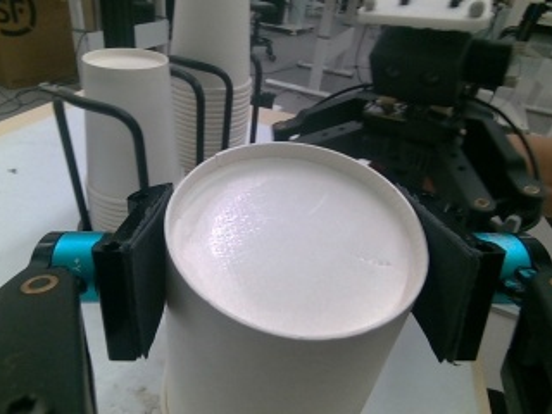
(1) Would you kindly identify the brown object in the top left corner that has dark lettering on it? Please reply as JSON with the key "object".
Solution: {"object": "cardboard box"}
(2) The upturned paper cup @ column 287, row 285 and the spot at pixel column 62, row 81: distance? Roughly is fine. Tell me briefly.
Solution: 2.71 metres
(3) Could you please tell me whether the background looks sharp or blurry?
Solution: Somewhat blurry
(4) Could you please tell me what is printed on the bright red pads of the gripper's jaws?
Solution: The pads on the gripper's jaws are actually black, and no print can be seen on them.
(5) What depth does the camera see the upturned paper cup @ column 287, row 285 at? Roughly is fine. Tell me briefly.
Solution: Roughly 0.08 metres.
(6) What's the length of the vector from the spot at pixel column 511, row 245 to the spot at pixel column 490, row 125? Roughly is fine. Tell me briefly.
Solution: Just about 0.13 metres.
